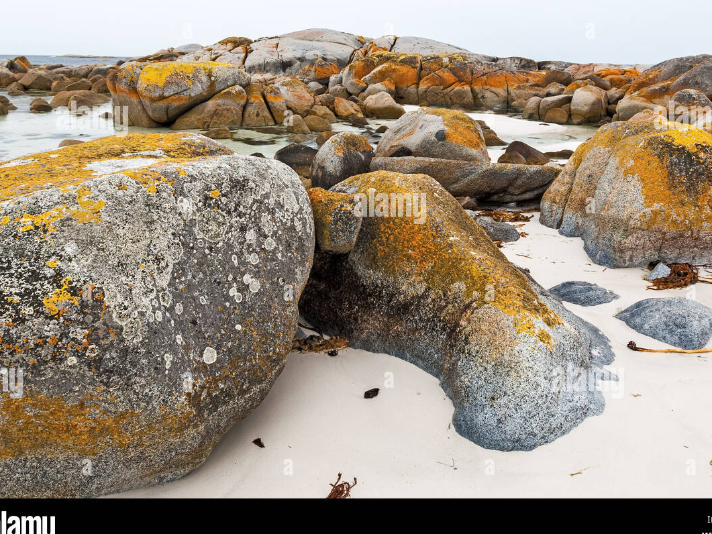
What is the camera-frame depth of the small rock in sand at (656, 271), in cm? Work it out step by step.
Opposite edges: (664, 263), (649, 280)
Physical size parallel to the image plane ≈ 22.2 cm
Size in pixels = √((664 - 649)² + (280 - 263)²) = 23 px
Focal length ≈ 510 px
Distance from the camera = focal length × physical size / size in pixels = 510 × 22.2 / 23 = 492.3 cm
